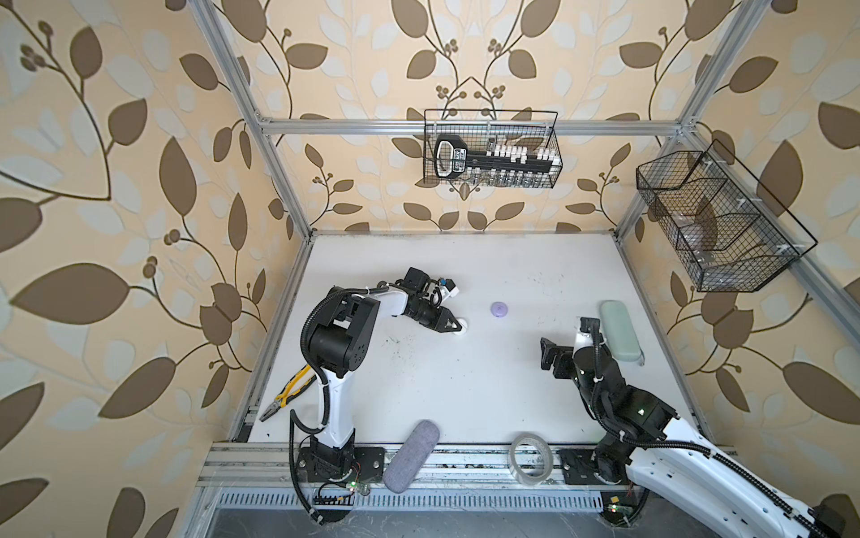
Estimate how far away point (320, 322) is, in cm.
56.4
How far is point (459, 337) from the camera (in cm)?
95.6
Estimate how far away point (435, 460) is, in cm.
77.5
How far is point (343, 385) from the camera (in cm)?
58.5
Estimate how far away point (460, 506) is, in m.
0.709
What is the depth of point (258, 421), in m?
0.820
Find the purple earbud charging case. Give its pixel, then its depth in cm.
(499, 309), 100.0 cm
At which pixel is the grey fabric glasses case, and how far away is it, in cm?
(420, 442), 75.2 cm
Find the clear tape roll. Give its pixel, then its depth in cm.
(522, 478), 70.9 cm
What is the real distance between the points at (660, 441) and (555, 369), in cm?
21.8
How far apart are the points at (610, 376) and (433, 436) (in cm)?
42.7
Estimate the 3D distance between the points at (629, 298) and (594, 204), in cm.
34.4
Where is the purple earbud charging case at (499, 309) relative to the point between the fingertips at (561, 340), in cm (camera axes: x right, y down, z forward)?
-11.5, -4.6, 20.9
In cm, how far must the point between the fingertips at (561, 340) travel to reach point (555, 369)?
11.0
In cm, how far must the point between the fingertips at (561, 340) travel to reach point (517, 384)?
18.9
